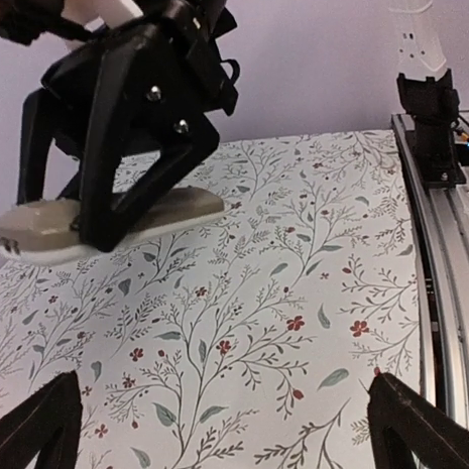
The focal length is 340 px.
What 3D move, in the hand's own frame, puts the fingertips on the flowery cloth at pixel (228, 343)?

0.003 metres right, then 0.159 metres down, then 0.179 metres forward

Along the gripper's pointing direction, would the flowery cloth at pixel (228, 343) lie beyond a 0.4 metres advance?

nope

